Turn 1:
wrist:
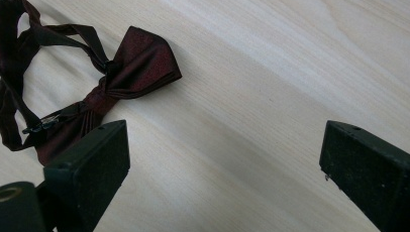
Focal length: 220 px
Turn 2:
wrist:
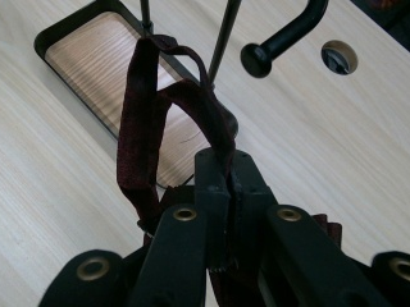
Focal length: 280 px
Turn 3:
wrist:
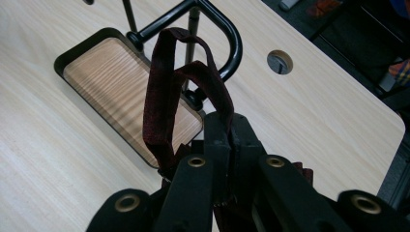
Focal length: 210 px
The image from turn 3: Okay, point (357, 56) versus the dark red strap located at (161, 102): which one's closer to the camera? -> the dark red strap located at (161, 102)
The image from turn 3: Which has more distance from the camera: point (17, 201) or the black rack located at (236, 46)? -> point (17, 201)
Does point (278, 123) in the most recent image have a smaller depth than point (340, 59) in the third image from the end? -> nope
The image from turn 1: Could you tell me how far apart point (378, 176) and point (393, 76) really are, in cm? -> approximately 12.8 cm
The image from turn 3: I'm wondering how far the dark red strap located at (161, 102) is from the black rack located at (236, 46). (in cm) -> approximately 5.2 cm
